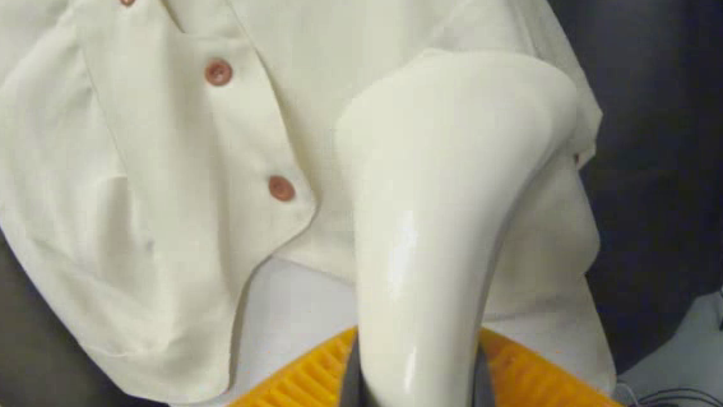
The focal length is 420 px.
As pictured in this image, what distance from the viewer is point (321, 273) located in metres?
0.218

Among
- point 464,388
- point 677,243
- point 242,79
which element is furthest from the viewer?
point 677,243

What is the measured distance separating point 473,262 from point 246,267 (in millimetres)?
143

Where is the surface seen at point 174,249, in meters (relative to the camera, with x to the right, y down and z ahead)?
(-0.104, 0.031, 0.215)

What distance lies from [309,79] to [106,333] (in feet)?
0.827

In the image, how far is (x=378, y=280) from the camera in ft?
0.376

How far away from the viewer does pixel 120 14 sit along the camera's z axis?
0.582ft

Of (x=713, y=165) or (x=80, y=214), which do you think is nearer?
(x=80, y=214)

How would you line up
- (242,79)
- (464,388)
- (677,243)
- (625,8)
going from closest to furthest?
(464,388), (242,79), (625,8), (677,243)

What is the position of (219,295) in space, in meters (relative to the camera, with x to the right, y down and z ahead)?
(-0.080, 0.060, 0.221)

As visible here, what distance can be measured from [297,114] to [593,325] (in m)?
0.205

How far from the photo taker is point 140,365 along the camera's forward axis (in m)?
0.255

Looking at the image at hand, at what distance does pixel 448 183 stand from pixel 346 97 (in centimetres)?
9.6

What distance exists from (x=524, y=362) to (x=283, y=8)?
19.6 cm

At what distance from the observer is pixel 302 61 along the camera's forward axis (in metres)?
0.185

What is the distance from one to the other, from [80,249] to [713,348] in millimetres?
1235

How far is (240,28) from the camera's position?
181 mm

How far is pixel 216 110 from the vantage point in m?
0.193

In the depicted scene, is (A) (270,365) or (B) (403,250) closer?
(B) (403,250)

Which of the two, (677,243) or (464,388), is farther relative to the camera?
(677,243)

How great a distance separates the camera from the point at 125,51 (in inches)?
7.19

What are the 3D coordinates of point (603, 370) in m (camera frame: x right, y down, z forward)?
(0.144, 0.126, 0.210)

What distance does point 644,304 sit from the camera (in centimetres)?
68.3
